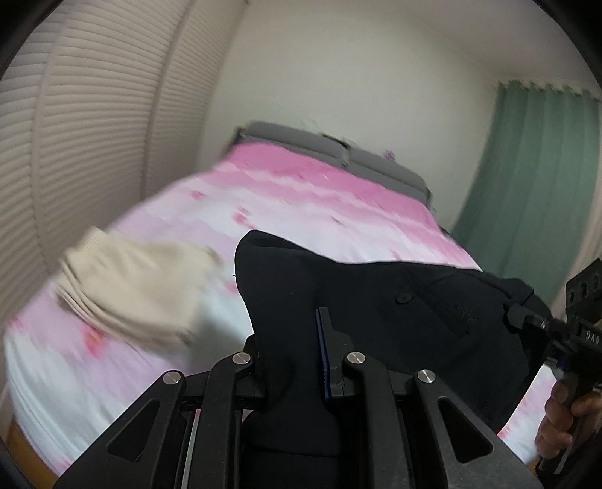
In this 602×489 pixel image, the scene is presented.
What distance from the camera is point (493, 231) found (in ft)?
5.362

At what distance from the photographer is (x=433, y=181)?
6.975 feet

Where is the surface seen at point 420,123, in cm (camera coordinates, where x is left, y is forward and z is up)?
(-123.6, 185.3, 135.9)

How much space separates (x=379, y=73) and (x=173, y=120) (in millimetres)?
1912

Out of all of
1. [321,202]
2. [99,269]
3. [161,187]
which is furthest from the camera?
[161,187]

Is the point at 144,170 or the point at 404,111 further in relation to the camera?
the point at 404,111

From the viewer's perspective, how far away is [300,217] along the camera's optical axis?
806 mm

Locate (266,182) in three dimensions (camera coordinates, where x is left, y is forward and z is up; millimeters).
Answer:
(165, 1117, 368)

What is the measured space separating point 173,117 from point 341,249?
158.1 cm

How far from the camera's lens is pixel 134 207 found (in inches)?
49.05

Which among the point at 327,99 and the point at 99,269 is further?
the point at 327,99

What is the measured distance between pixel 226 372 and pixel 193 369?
29.1 centimetres

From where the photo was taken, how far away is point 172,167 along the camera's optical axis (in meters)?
1.615

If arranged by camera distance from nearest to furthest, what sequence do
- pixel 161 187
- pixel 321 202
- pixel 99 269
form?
pixel 99 269 → pixel 321 202 → pixel 161 187

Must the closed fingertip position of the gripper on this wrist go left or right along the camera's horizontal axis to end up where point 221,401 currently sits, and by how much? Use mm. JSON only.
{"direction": "left", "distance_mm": 24}

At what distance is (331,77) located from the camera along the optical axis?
1.704 metres

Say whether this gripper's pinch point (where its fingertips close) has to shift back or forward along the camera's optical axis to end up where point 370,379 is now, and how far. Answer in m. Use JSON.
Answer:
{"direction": "back", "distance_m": 0.063}

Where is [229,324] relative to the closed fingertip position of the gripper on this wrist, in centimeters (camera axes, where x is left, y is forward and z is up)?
(12.4, 25.4, -8.4)

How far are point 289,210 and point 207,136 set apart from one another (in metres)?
1.752

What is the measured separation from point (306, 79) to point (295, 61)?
234mm

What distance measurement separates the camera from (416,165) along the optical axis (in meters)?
2.067

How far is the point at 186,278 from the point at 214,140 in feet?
6.921

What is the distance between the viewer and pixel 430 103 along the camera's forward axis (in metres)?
1.732

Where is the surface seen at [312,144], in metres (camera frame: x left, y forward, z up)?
(-0.109, 1.787, 0.941)

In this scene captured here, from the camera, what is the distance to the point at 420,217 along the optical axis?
1.453 metres

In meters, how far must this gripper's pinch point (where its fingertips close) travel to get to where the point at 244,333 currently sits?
0.290

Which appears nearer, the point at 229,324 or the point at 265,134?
the point at 229,324
